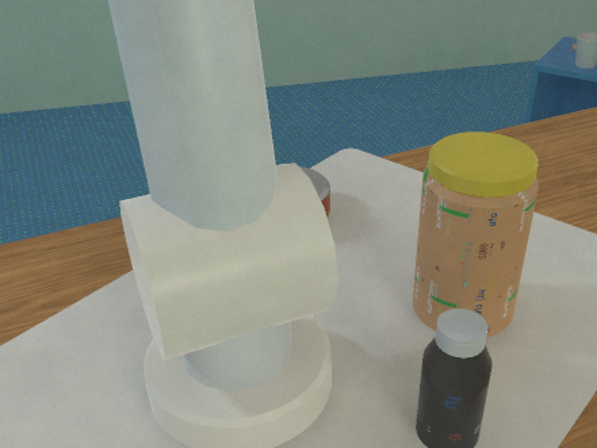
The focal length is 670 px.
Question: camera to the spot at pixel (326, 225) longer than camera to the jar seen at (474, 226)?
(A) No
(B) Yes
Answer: A

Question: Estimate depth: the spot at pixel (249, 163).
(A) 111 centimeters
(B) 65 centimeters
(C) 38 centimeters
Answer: C

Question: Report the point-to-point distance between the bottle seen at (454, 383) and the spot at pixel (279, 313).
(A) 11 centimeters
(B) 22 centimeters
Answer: A

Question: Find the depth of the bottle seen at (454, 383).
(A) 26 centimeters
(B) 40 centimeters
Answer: B

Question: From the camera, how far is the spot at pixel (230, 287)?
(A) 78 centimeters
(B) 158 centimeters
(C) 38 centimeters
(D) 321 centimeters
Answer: C

